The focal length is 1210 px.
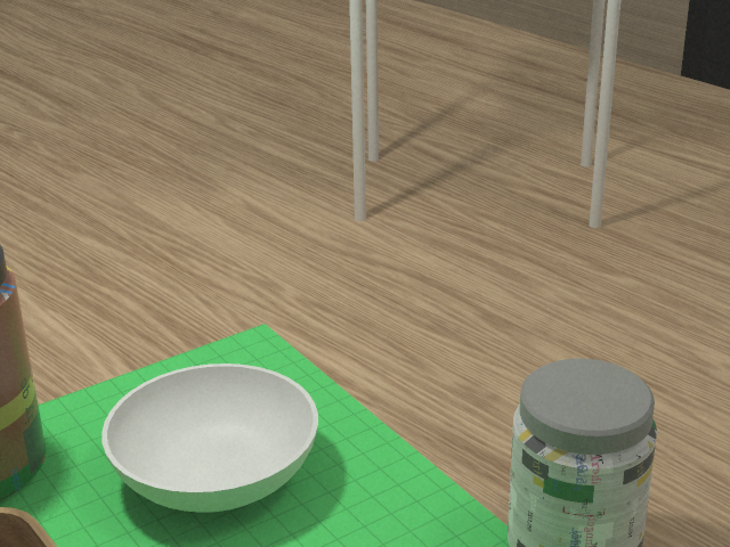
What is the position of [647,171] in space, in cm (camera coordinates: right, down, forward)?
(25.8, -9.3, 110.0)

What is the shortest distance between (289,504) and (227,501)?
0.05 m

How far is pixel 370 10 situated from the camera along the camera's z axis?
105.9cm

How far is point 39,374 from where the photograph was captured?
0.83 meters

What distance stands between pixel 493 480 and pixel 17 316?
0.29 m

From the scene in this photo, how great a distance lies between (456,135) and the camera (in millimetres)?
1181

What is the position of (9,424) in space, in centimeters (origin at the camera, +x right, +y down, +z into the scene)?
(-20.2, 8.6, 69.1)

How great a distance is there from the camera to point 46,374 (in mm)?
828

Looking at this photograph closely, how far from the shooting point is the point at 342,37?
144.7 centimetres

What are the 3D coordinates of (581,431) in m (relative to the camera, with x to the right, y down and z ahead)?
(0.106, 0.077, 0.592)

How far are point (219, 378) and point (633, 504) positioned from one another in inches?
10.92

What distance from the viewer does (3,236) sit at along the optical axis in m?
1.01

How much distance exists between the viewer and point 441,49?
1403 mm

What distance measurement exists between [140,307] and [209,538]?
0.27m

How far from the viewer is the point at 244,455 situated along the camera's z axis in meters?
0.74

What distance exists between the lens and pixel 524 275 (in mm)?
936
